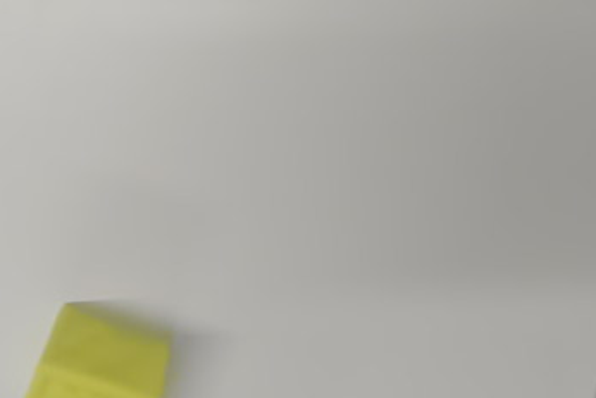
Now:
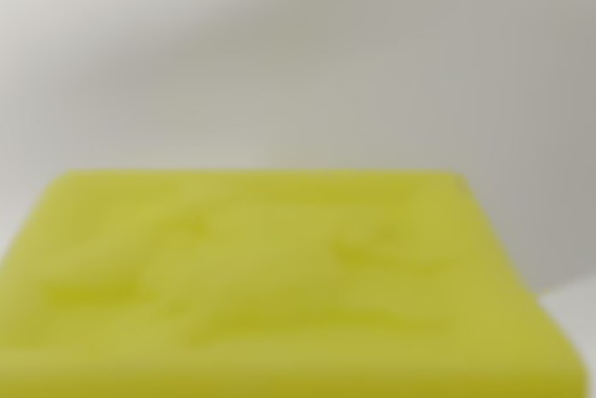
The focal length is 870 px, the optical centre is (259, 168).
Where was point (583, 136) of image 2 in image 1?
[222, 375]
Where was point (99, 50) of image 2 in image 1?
[59, 285]
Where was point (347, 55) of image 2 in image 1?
[149, 318]
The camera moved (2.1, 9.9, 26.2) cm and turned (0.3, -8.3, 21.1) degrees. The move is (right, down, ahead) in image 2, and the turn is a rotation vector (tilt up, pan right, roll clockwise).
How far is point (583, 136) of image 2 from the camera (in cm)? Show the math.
Same point in image 1: (222, 375)
Lens distortion: small
With the camera's turn undone = (222, 375) rotated by (-0.3, 8.3, -21.1) degrees = (425, 358)
Parallax in y = 358 − 136 = 222 px
Pixels from centre = 358 − 168 = 190 px
Depth = (focal length × move down − pixels from centre × move ahead) / parallax = (870 × 9.9 − 190 × 26.2) / 222 = (8613 − 4978) / 222 = 3635 / 222 = 16.4 cm
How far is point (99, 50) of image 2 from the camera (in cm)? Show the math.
Same point in image 1: (59, 285)
Lens distortion: small
With the camera's turn undone = (59, 285) rotated by (-0.3, 8.3, -21.1) degrees = (240, 328)
Parallax in y = 328 − 50 = 278 px
Pixels from centre = 328 − 168 = 160 px
Depth = (focal length × move down − pixels from centre × move ahead) / parallax = (870 × 9.9 − 160 × 26.2) / 278 = (8613 − 4192) / 278 = 4421 / 278 = 15.9 cm
